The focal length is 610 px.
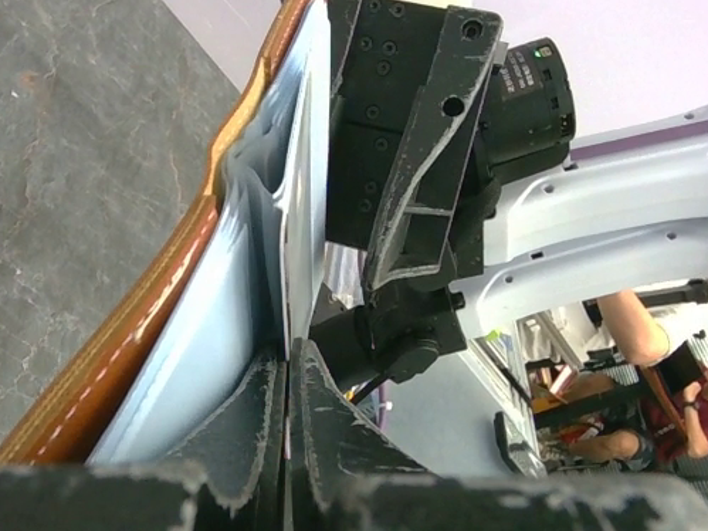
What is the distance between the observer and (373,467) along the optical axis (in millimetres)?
74

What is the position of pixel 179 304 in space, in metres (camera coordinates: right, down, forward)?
(-0.032, 0.007, 0.110)

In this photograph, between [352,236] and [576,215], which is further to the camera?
[576,215]

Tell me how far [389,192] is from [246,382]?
11.0 cm

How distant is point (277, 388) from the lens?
10.7 centimetres

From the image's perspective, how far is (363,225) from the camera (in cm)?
26.1

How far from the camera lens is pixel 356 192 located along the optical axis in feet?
0.841

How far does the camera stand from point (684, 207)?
392 mm

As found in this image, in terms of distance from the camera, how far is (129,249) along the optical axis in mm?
416

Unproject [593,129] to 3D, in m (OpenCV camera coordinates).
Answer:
(0.271, -0.154, 0.728)

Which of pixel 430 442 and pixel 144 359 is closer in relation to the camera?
pixel 144 359

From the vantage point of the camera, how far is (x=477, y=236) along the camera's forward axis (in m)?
0.378

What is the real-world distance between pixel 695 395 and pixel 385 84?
138.83 inches

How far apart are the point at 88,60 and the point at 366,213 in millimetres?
330

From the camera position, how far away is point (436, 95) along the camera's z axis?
0.740ft

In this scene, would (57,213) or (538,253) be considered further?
(538,253)

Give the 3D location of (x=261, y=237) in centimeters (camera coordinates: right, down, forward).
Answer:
(-2.0, -0.6, 13.0)

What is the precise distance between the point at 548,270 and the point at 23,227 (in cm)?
34.3

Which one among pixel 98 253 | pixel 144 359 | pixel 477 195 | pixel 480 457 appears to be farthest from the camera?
pixel 480 457

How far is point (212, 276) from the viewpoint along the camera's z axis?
0.380ft

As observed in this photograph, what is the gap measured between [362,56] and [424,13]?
2.8 cm

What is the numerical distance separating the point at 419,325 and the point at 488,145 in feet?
0.551

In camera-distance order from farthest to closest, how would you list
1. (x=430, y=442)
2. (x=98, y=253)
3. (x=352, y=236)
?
(x=430, y=442)
(x=98, y=253)
(x=352, y=236)
